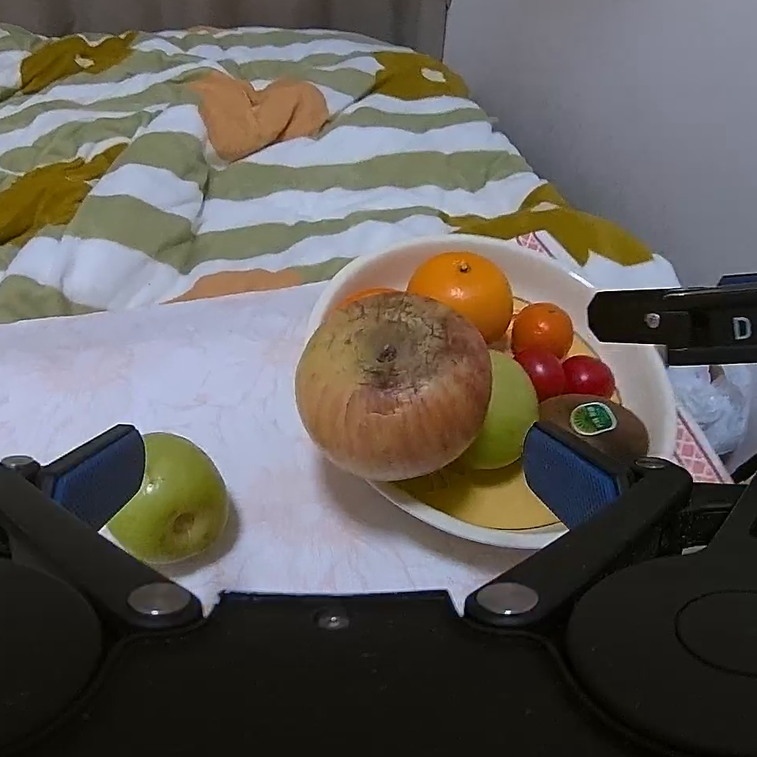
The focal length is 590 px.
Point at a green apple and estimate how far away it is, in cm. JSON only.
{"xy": [512, 409], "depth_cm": 24.7}
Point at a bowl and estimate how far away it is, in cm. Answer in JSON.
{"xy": [498, 498], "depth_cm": 26.1}
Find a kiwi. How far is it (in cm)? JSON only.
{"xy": [599, 420], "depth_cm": 24.7}
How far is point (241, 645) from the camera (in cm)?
5.5
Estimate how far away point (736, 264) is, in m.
0.678
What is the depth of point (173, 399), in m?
0.289
